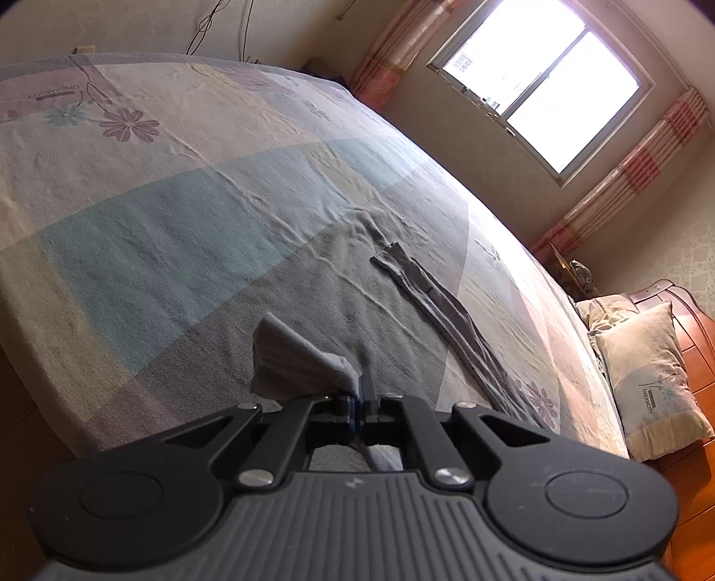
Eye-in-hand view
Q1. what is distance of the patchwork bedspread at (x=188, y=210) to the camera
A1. Approximately 325 millimeters.

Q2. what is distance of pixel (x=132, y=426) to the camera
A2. Approximately 178 millimeters.

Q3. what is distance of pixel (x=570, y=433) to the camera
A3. Approximately 553 millimeters.

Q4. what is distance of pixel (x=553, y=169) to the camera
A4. Approximately 2120 millimeters.

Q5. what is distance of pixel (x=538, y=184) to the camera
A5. Approximately 2176 millimeters.

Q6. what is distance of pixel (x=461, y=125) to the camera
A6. Approximately 2172 millimeters.

